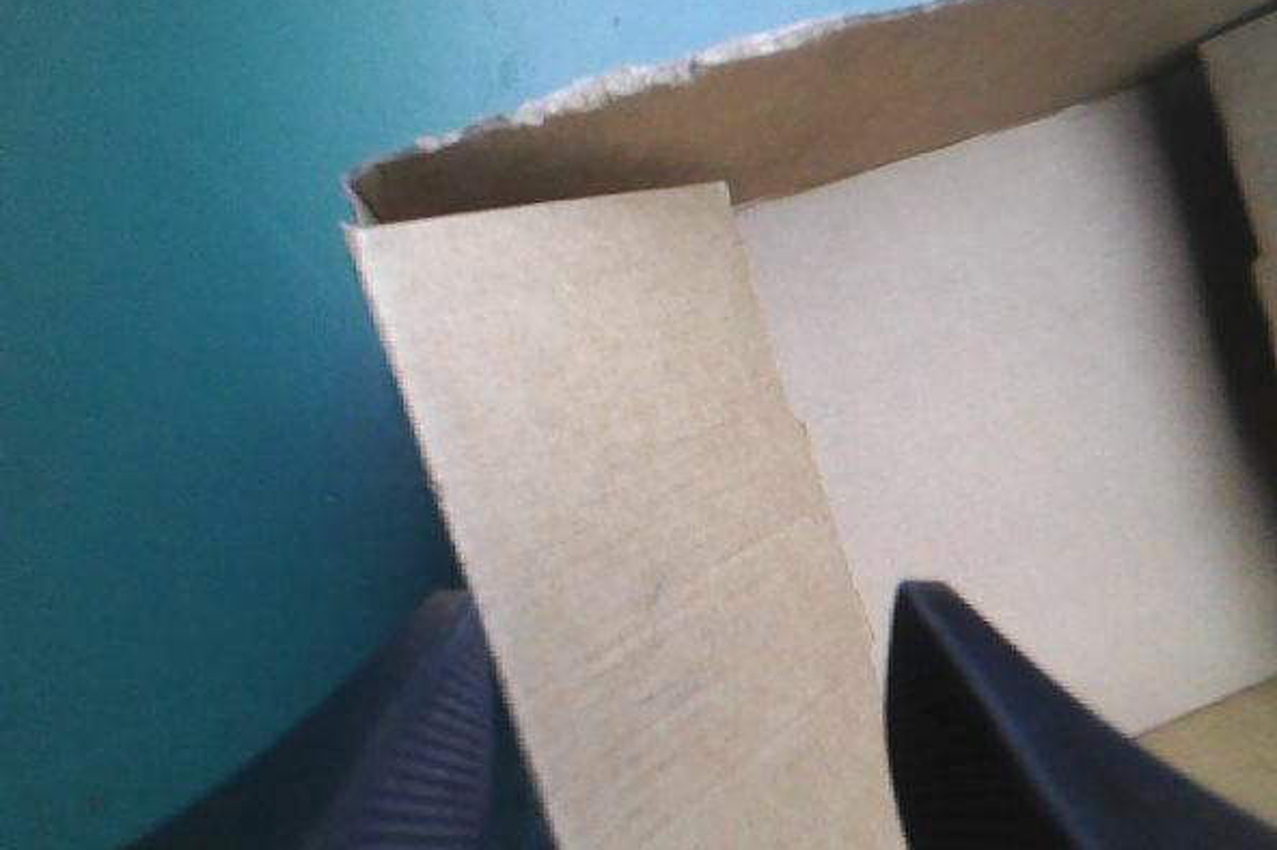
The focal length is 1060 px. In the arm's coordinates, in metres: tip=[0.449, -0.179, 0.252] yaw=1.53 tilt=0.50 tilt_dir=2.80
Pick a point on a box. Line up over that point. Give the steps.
Box: at (803, 296)
Going straight down, the gripper lands at: (588, 570)
Gap right in the image ≈ 0.064 m
Gap up in the image ≈ 0.076 m
Image right, in the arm's axes = (cos(yaw), sin(yaw)) = (cos(1.53), sin(1.53)) = (0.041, 0.999)
Image up, in the arm's axes = (-sin(yaw), cos(yaw)) = (-0.999, 0.041)
Move = gap right * image right + gap up * image up = 0.064 * (0.041, 0.999) + 0.076 * (-0.999, 0.041) = (-0.073, 0.067) m
Target = tip + move = (0.449, -0.179) + (-0.073, 0.067) = (0.376, -0.112) m
Length of the move = sqrt((-0.073)^2 + 0.067^2) = 0.099 m
Lined up to begin with (within 0.02 m)? 0.099 >= 0.02, so no
